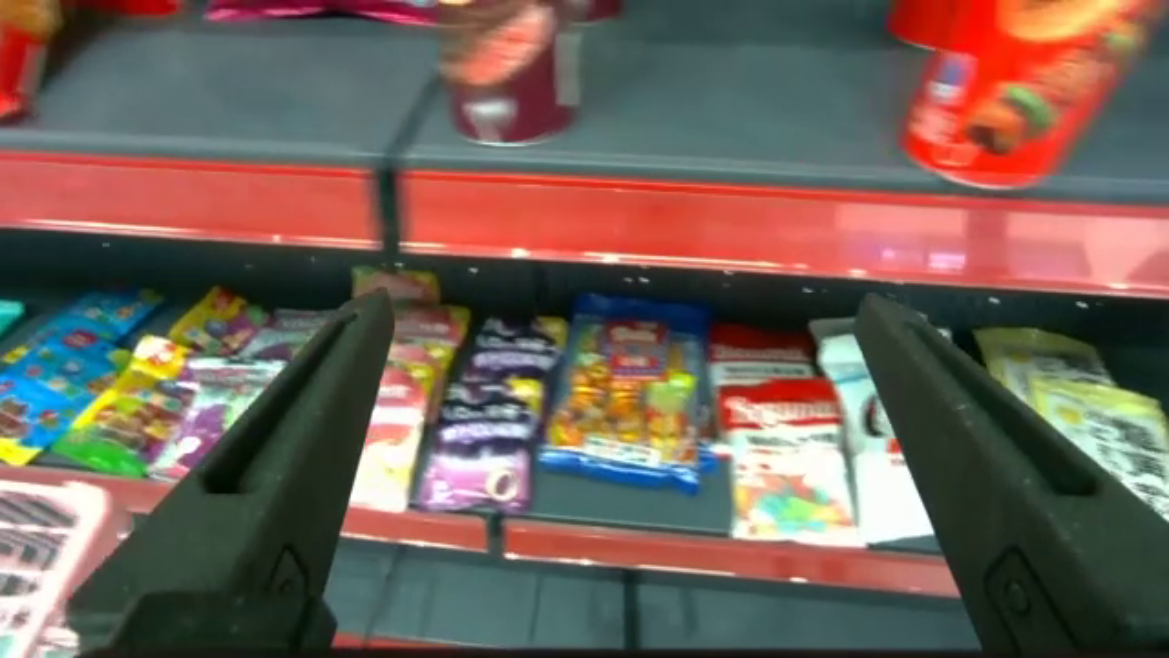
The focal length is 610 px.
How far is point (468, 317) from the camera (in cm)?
73.7
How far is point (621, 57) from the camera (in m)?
0.359
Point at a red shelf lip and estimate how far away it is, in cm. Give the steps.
Position in the image: (837, 234)
Endpoints: (782, 272), (787, 188)
Apparent size = √((787 - 782)² + (272 - 188)²) = 84 px
Actual size ≈ 3.8 cm
Distance = focal length · actual size / apparent size = 610 · 3.8 / 84 = 27.6 cm
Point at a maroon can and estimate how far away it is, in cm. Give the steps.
Position in the image: (514, 42)
Endpoints: (442, 72), (578, 72)
Apparent size = 578 - 442 = 136 px
Actual size ≈ 6.3 cm
Distance = focal length · actual size / apparent size = 610 · 6.3 / 136 = 28.3 cm
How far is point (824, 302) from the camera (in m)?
0.725
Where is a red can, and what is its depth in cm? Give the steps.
Position in the image: (1025, 72)
Endpoints: (945, 37), (1097, 109)
Apparent size = √((1097 - 945)² + (109 - 37)²) = 168 px
Actual size ≈ 6.5 cm
Distance = focal length · actual size / apparent size = 610 · 6.5 / 168 = 23.6 cm
